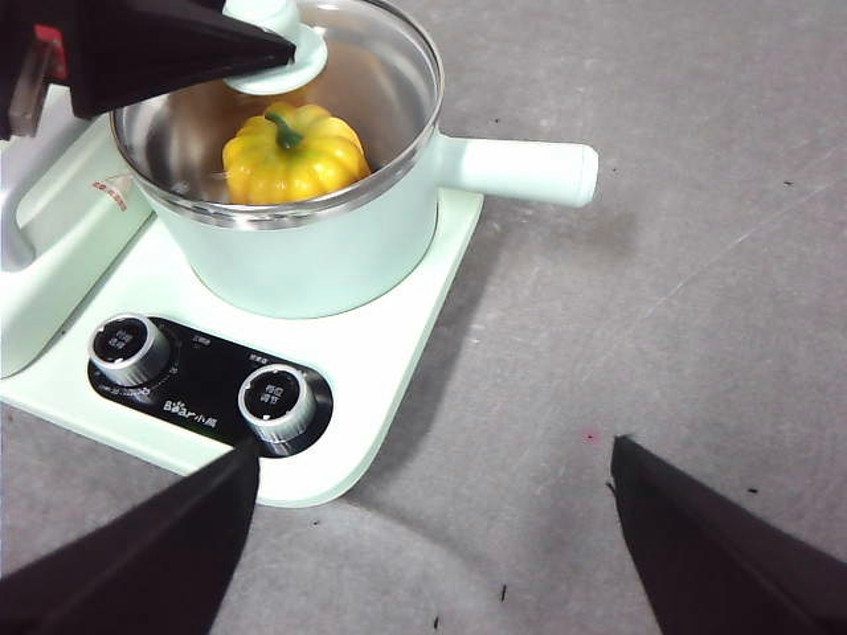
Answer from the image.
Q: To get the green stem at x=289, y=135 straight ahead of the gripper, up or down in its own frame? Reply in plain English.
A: In the gripper's own frame, the vertical direction toward the green stem at x=289, y=135 is up.
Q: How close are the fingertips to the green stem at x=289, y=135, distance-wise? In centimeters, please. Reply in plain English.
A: From the fingertips, the distance to the green stem at x=289, y=135 comes to 25.1 cm.
